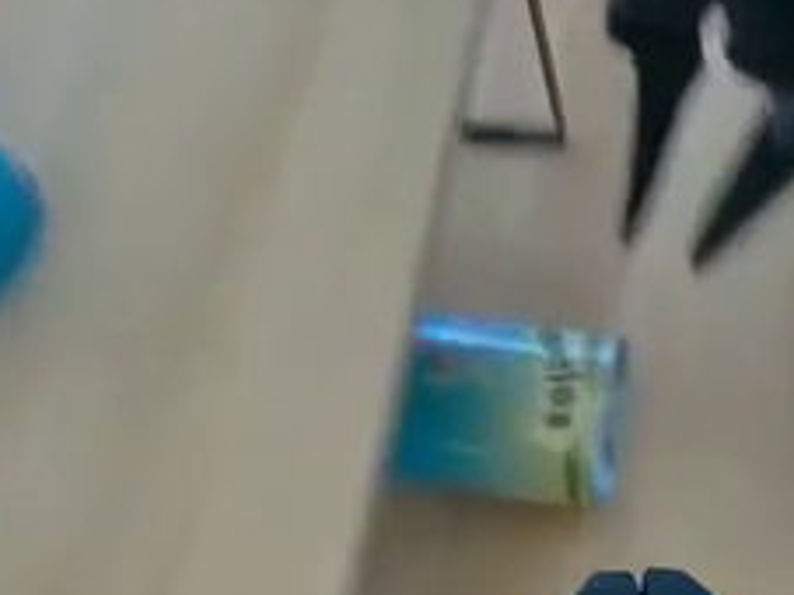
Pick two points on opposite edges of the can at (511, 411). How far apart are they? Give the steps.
Real size ≈ 6.4 cm
Edges: (501, 495), (523, 325)
Size in pixels = √((523 - 501)² + (495 - 325)²) = 171 px
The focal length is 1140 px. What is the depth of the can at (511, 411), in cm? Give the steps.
Distance = focal length × real size / size in pixels = 1140 × 6.4 / 171 = 42.7 cm
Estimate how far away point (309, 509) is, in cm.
31.4
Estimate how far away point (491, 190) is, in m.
0.512
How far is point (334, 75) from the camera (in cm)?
36.4
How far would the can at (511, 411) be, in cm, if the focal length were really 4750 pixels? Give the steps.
Distance = focal length × real size / size in pixels = 4750 × 6.4 / 171 = 177.8 cm
